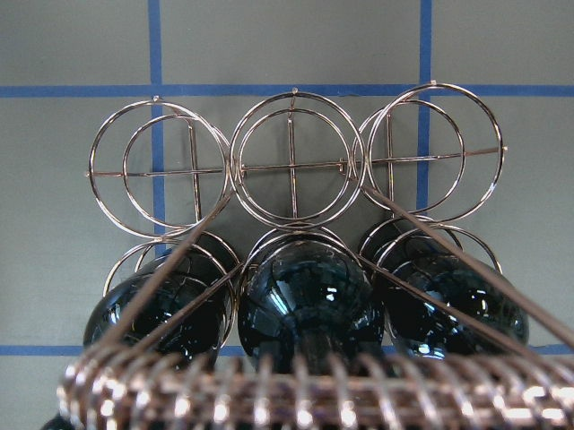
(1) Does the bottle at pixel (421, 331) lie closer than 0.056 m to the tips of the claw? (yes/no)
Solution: no
